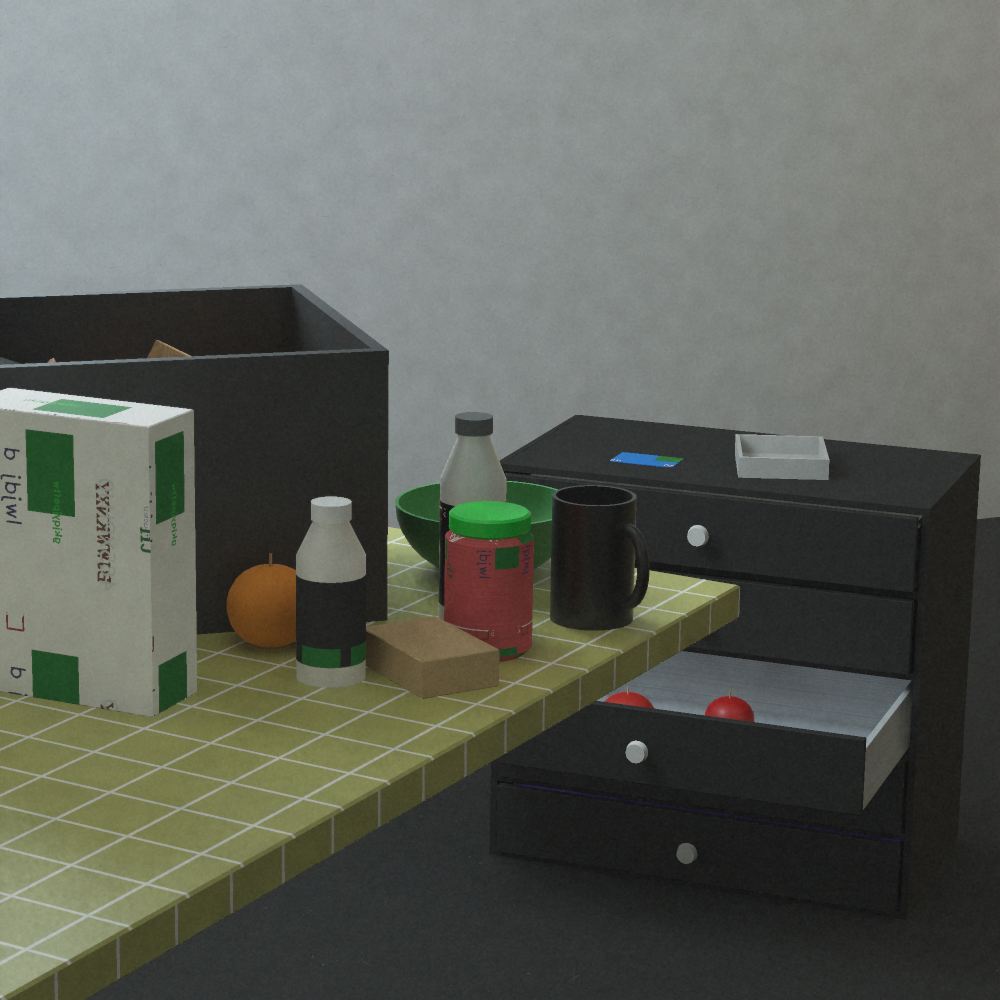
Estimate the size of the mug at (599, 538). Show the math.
Actual size ≈ 12.1 cm
Opposite edges: (598, 630), (601, 486)
Size in pixels = sqrt((601 - 598)^2 + (630 - 486)^2) = 144 px
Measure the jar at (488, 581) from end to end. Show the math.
Actual size ≈ 11.0 cm
Opposite edges: (487, 643), (490, 501)
Size in pixels = sqrt((490 - 487)^2 + (643 - 501)^2) = 142 px
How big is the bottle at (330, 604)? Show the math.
Actual size ≈ 14.1 cm
Opposite edges: (330, 497), (330, 687)
Size in pixels = 687 - 497 = 190 px
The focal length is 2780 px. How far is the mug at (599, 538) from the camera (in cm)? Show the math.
Distance from the camera = focal length * actual size / size in pixels = 2780 * 12.1 / 144 = 233.6 cm
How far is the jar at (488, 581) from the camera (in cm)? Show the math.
Distance from the camera = focal length * actual size / size in pixels = 2780 * 11.0 / 142 = 215.4 cm
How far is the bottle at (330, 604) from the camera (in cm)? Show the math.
Distance from the camera = focal length * actual size / size in pixels = 2780 * 14.1 / 190 = 206.3 cm
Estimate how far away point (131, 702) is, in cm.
198.7
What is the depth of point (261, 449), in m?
2.155
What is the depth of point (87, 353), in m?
2.390
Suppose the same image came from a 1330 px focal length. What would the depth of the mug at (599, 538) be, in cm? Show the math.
Distance from the camera = focal length * actual size / size in pixels = 1330 * 12.1 / 144 = 111.8 cm
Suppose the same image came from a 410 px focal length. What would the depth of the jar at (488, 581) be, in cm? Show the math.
Distance from the camera = focal length * actual size / size in pixels = 410 * 11.0 / 142 = 31.8 cm
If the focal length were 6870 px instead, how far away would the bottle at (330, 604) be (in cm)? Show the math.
Distance from the camera = focal length * actual size / size in pixels = 6870 * 14.1 / 190 = 509.8 cm
